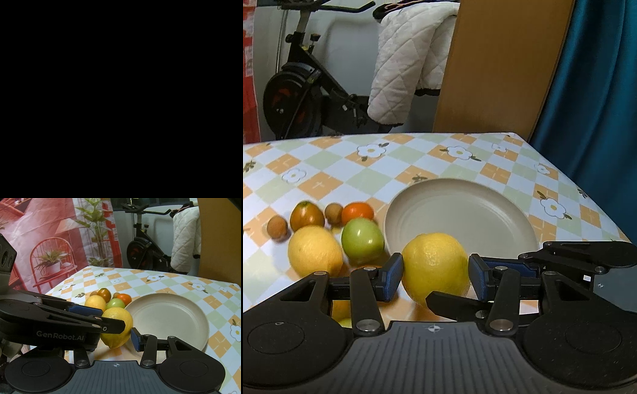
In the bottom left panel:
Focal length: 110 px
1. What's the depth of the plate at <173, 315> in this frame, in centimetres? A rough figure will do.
24 centimetres.
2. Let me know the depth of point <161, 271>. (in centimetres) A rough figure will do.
111 centimetres.
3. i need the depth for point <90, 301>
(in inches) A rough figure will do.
10 inches.
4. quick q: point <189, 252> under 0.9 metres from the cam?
Yes.
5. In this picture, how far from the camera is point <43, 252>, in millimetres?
743 millimetres.
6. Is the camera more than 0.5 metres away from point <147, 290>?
No.
